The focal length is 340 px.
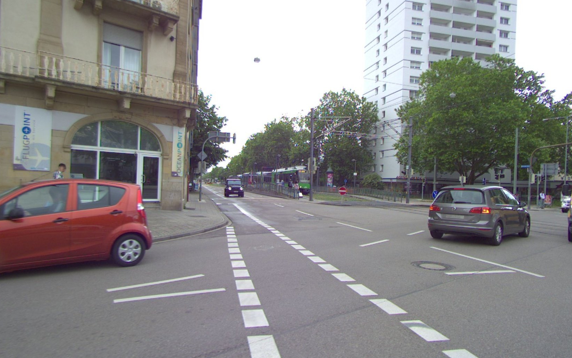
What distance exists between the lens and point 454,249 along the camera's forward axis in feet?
26.2

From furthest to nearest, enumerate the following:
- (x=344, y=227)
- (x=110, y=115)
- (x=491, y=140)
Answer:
(x=491, y=140) > (x=110, y=115) > (x=344, y=227)

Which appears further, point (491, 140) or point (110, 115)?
point (491, 140)

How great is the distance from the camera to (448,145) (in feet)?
163

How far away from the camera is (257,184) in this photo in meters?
53.4

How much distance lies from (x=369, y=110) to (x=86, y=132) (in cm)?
6309

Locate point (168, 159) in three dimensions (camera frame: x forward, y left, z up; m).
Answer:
(15.39, 5.36, 0.88)

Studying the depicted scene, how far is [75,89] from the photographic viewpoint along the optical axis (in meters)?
12.8

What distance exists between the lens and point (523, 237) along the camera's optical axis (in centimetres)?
995

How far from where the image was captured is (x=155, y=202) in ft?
21.6

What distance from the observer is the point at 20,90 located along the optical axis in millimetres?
11876

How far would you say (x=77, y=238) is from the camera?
18.3 feet

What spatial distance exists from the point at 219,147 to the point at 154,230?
39560mm

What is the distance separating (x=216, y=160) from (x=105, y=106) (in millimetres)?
32475

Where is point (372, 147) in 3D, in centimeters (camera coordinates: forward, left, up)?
(7704, -1919, 666)

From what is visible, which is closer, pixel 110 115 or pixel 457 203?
pixel 457 203

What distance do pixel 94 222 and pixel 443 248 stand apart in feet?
24.1

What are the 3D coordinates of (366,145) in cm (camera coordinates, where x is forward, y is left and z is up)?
(7998, -1845, 742)

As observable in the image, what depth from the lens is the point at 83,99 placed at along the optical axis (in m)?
13.2

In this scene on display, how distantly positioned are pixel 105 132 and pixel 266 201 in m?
13.1

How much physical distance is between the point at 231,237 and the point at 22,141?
9013 millimetres

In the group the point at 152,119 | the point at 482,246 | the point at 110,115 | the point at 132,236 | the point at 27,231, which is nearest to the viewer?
the point at 27,231

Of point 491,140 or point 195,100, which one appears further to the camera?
point 491,140
